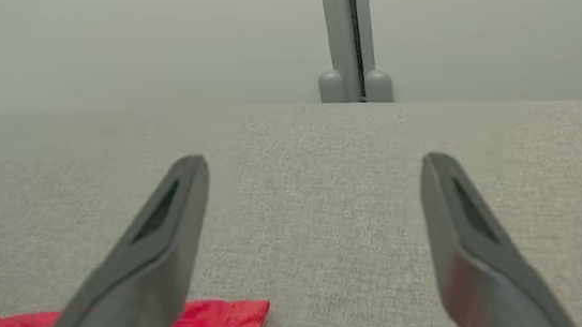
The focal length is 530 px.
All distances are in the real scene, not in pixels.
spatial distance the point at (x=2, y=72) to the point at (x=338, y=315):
0.946 meters
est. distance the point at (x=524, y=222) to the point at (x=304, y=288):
0.126 meters
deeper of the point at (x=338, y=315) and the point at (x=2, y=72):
The point at (x=2, y=72)
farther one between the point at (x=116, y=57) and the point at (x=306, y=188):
The point at (x=116, y=57)
